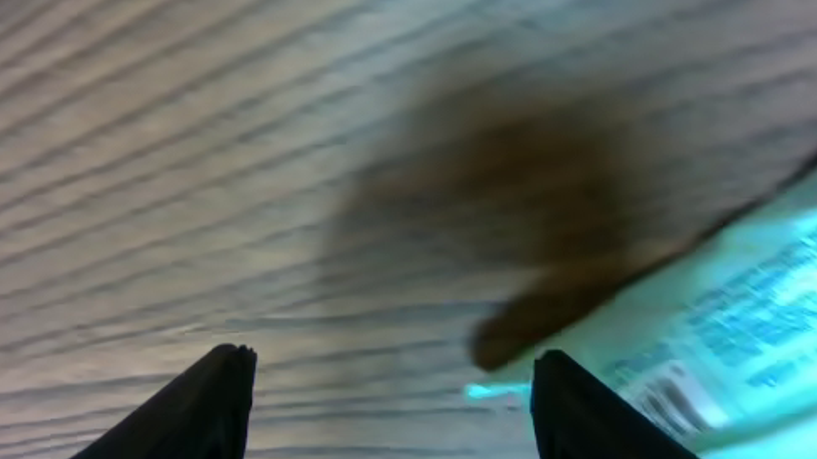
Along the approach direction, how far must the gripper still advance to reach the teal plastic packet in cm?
About 1.1 centimeters along the axis.
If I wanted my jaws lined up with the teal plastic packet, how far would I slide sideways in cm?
Just about 7.3 centimeters to the right.
